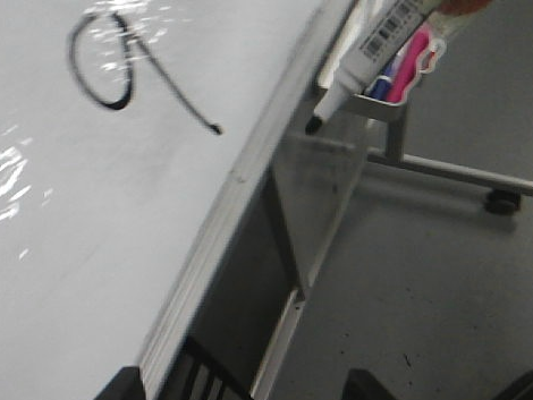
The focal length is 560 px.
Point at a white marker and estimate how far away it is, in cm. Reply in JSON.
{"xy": [356, 65], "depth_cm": 20.1}
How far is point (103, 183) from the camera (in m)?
0.28
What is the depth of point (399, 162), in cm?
120.1
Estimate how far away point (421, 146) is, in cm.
127.9
